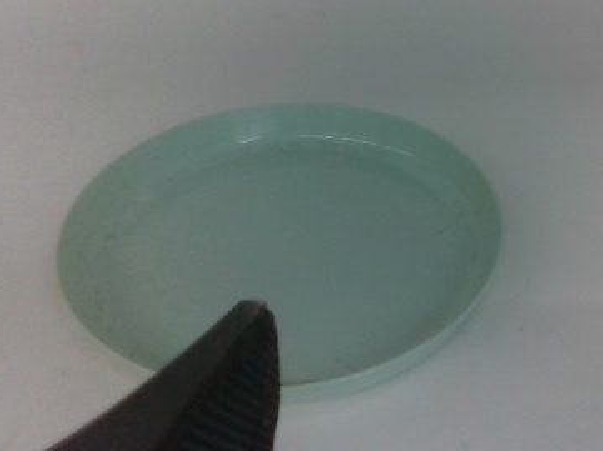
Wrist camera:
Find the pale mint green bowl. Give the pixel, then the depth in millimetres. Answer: <280, 238>, 341 millimeters
